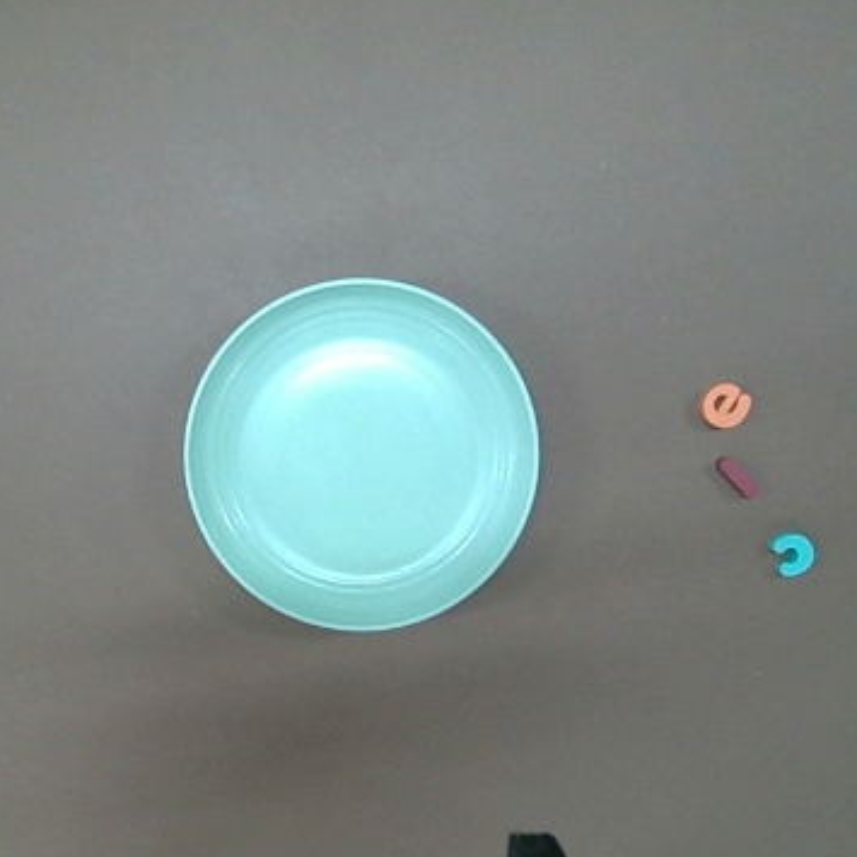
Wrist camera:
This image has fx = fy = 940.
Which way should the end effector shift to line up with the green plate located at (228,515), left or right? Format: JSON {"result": "left"}
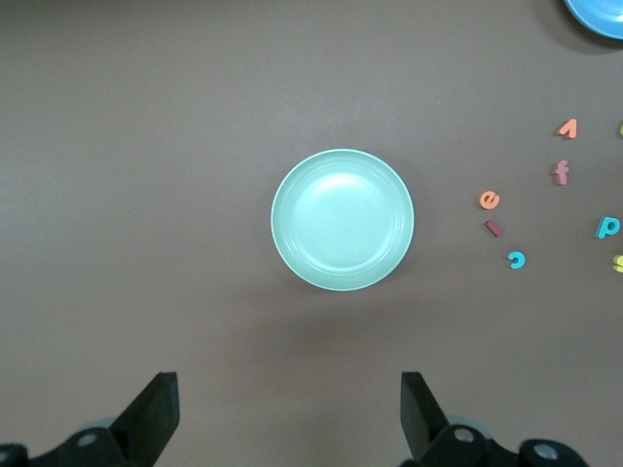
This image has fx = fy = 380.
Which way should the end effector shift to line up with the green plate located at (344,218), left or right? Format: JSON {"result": "right"}
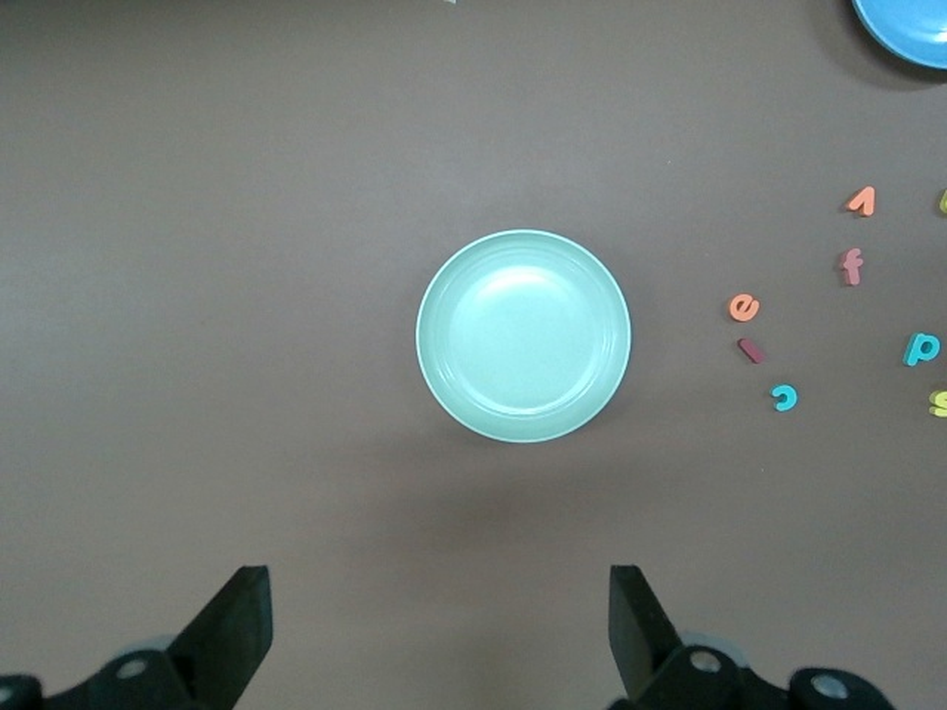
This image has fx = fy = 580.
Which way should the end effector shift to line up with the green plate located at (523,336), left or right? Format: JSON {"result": "right"}
